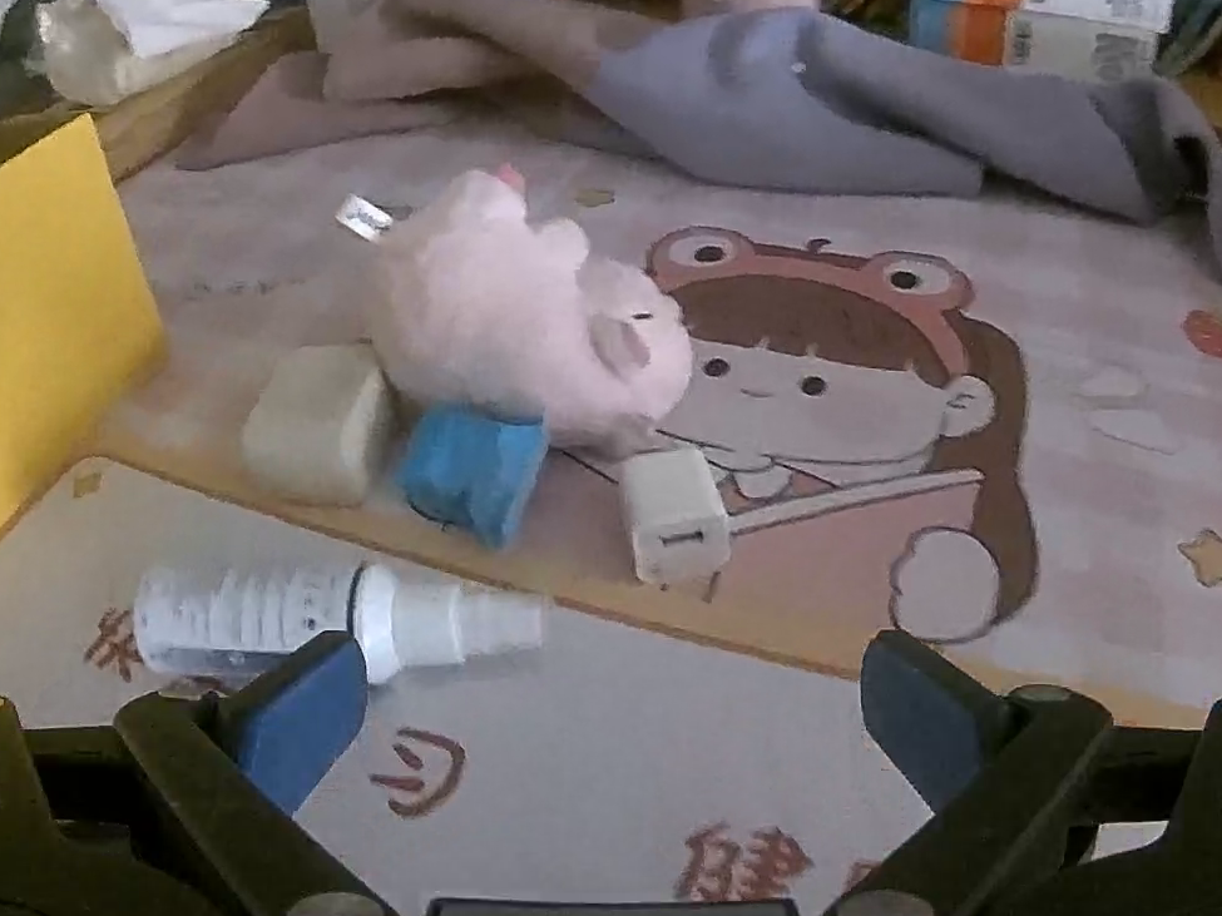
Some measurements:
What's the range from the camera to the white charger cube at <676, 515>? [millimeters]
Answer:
262 mm
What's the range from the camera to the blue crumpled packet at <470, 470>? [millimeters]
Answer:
283 mm
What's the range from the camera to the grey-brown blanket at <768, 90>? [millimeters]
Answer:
437 mm
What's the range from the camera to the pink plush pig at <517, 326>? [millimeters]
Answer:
286 mm
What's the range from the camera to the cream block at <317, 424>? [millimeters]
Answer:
298 mm
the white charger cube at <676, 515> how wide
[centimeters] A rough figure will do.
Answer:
3 cm
